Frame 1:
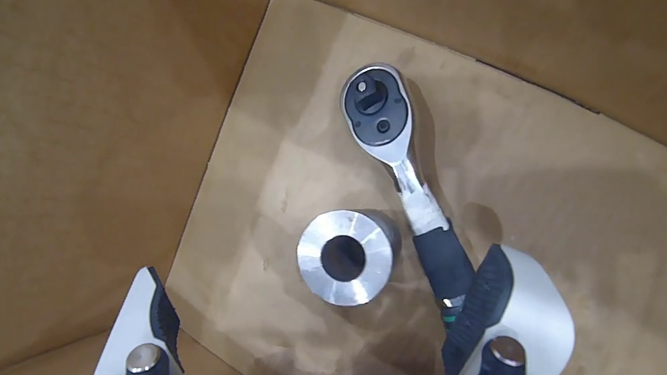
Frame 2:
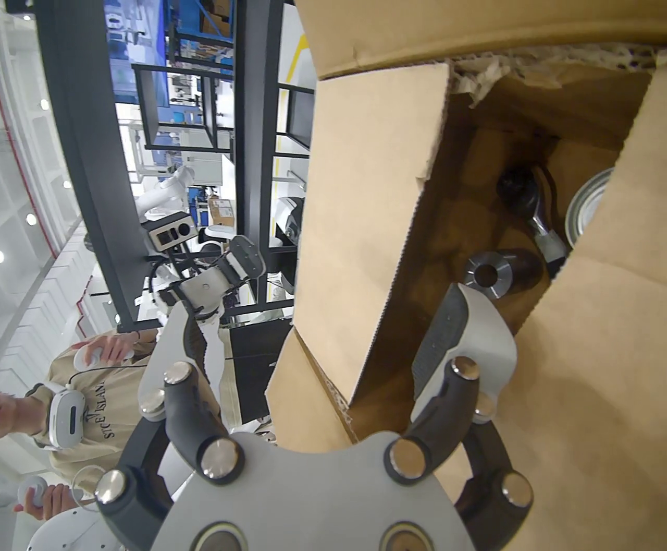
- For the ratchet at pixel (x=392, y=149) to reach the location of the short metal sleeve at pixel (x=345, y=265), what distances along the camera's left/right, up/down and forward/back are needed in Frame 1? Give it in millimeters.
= 21 left / 50 down / 4 back
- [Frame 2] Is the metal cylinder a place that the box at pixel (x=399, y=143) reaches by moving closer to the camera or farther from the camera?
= farther
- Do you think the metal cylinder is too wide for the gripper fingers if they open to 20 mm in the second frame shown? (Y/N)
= Y.
